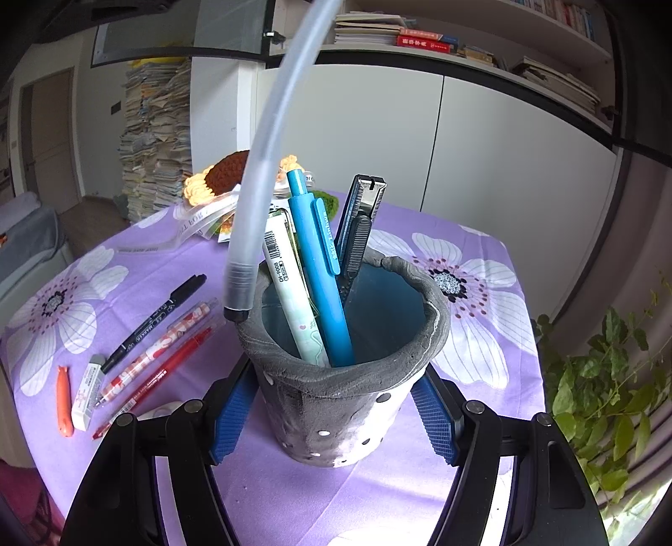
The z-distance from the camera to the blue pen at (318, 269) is 0.094 m.
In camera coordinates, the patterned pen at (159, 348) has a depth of 0.159 m.
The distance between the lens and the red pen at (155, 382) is 0.138 m.
